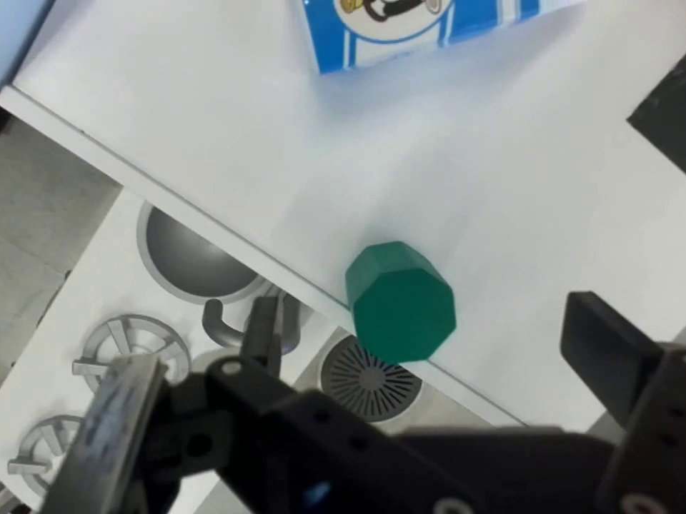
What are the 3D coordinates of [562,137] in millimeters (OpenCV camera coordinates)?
(92, -50, 223)

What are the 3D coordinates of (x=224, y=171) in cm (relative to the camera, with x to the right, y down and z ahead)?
(-5.0, -3.6, 21.8)

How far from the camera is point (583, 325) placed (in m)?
0.151

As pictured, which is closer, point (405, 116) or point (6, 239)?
point (405, 116)

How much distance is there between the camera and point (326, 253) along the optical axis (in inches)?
9.11

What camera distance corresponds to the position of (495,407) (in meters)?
0.260

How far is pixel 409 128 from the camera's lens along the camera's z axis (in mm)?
218

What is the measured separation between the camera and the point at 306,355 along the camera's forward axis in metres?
0.618

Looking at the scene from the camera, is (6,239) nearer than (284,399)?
No

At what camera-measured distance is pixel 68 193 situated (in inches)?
40.22

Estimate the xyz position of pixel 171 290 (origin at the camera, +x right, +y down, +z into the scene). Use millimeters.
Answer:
(-197, 39, 595)

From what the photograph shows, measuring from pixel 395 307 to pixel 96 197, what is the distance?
98.9cm

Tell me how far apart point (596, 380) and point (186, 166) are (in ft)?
0.551

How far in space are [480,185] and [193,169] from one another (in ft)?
0.400

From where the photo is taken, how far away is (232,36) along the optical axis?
0.205 meters

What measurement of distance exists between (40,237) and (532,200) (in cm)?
106.6

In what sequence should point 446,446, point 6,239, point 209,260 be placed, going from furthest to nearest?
point 6,239 > point 209,260 > point 446,446

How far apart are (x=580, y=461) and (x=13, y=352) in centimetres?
127.3

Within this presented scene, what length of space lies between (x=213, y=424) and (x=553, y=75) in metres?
0.188

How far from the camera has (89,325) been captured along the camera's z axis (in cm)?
62.1

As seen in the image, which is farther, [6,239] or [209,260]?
[6,239]

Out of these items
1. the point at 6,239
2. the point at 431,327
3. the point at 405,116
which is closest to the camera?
the point at 431,327

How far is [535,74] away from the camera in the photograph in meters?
0.215
